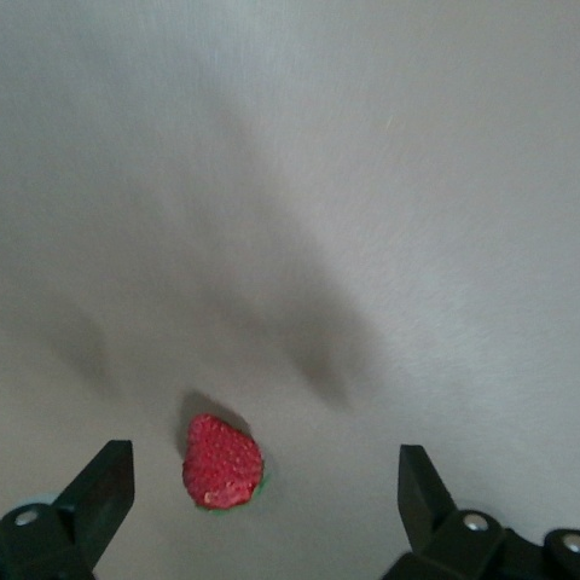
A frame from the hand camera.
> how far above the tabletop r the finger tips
25 mm
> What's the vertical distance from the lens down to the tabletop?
176 mm
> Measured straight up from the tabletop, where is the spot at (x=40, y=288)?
0 mm
